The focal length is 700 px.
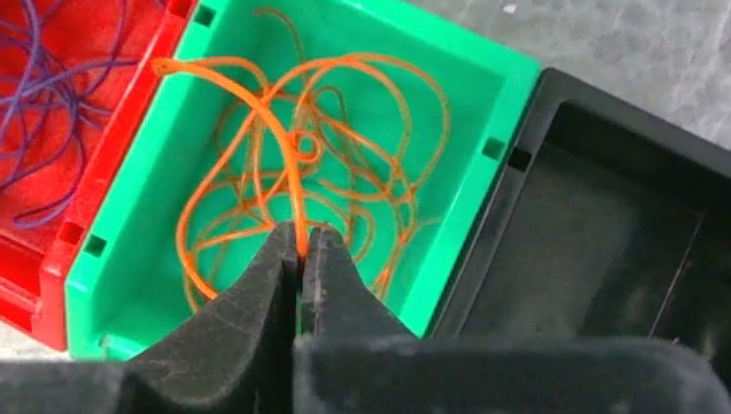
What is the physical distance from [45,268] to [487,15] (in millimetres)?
218

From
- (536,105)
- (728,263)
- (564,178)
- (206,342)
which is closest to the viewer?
(206,342)

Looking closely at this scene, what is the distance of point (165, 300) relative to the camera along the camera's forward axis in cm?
31.8

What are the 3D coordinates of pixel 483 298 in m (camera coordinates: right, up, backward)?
(0.053, -0.041, -0.323)

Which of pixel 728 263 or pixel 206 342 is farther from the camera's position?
pixel 728 263

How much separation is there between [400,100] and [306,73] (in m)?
0.049

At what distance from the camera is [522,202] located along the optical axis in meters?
0.323

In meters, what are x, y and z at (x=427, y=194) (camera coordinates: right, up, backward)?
(0.026, 0.006, -0.302)

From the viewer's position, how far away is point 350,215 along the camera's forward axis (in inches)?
12.59

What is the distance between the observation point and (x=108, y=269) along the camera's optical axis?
24.7 centimetres

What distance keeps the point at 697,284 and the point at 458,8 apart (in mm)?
163

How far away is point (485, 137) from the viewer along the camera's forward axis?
246 millimetres

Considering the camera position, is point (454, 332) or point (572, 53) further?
point (572, 53)

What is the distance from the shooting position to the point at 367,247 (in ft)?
1.048

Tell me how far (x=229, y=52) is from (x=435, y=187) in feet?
0.327

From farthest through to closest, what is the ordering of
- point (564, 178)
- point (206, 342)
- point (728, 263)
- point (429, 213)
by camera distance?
point (564, 178)
point (728, 263)
point (429, 213)
point (206, 342)

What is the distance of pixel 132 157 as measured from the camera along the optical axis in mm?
239

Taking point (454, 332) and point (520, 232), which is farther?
point (520, 232)

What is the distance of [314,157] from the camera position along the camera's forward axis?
0.314 metres

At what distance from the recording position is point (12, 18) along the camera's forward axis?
0.306 metres

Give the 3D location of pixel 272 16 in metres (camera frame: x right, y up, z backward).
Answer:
(-0.041, 0.085, -0.304)

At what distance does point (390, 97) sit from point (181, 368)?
25.5 centimetres

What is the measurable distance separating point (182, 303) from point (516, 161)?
0.544 feet
